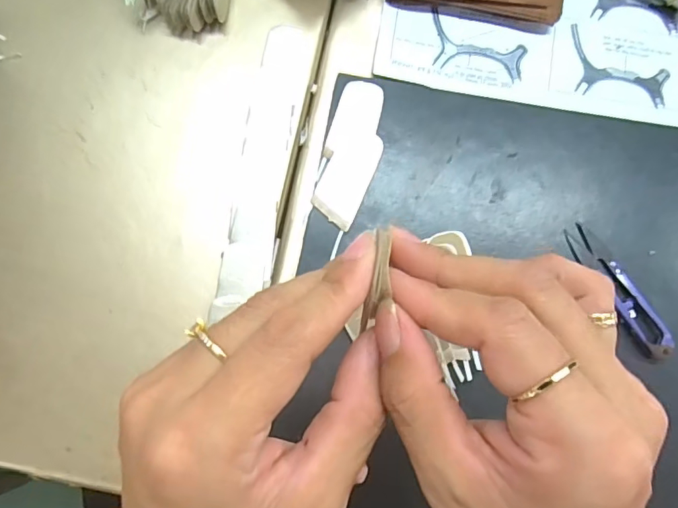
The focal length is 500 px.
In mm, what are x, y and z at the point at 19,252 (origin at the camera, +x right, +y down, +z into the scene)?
(-226, -1, 356)

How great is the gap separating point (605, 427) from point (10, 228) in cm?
38.6

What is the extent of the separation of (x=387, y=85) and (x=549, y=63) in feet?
0.44

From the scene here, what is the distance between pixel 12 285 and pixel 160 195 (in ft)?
0.39

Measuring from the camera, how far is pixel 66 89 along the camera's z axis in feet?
1.23

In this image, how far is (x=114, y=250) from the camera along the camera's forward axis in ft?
1.17

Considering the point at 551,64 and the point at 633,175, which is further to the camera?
the point at 551,64

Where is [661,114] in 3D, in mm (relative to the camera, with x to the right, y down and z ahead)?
(248, -107, 387)

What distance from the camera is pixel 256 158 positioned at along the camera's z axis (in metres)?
0.37

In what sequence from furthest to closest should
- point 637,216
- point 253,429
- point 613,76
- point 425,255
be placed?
1. point 613,76
2. point 637,216
3. point 425,255
4. point 253,429

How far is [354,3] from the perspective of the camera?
405 millimetres

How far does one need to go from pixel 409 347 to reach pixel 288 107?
27.7 cm

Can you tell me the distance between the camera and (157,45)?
38.4 cm

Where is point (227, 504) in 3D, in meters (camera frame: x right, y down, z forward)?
(-0.029, 0.064, 0.129)

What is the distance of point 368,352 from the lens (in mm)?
158

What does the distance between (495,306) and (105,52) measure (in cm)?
36.9

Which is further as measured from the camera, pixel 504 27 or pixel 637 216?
pixel 504 27

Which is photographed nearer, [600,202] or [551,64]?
[600,202]

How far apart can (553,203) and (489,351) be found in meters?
0.25

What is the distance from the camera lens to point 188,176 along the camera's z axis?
36.8 centimetres

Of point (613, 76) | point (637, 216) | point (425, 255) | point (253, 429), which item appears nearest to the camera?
point (253, 429)

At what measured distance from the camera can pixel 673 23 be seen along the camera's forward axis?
399mm

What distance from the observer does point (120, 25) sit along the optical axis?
1.265ft
